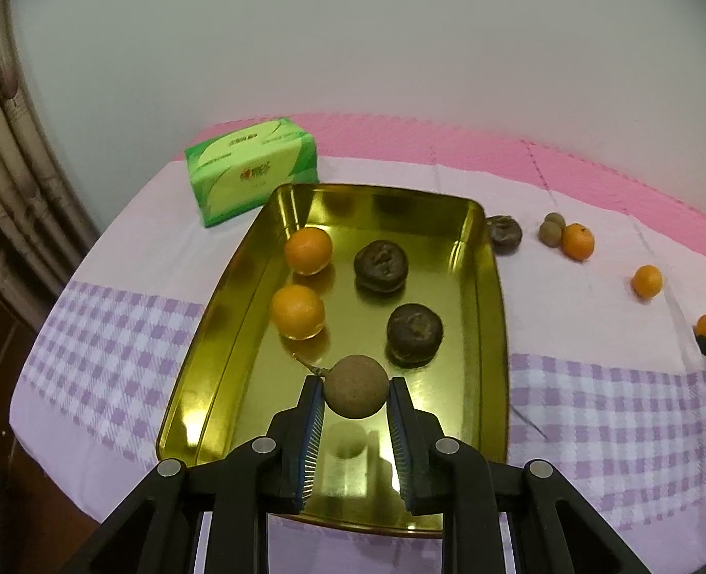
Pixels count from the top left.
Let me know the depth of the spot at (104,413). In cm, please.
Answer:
That's 17.7 centimeters.
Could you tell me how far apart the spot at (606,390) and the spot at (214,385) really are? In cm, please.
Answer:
Just about 28.8 centimeters.
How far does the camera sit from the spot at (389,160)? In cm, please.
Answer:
Approximately 37.2 centimeters.
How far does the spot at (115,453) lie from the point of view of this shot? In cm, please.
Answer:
It's about 15.8 centimeters away.
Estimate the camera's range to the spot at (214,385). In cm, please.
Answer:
Roughly 18.4 centimeters.
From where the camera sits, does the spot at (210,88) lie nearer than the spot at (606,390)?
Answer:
Nope
